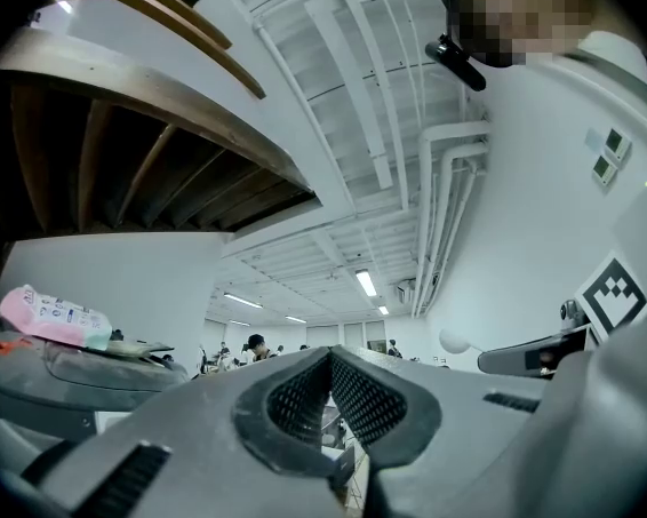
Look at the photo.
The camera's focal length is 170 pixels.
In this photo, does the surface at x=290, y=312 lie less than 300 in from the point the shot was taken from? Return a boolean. true
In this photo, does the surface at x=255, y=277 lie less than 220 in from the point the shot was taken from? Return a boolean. true
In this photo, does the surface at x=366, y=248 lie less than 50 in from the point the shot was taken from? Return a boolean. false
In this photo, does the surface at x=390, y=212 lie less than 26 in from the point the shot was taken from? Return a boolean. false
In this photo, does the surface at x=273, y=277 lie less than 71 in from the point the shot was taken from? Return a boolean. false
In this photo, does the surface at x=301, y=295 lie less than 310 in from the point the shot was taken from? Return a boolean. true
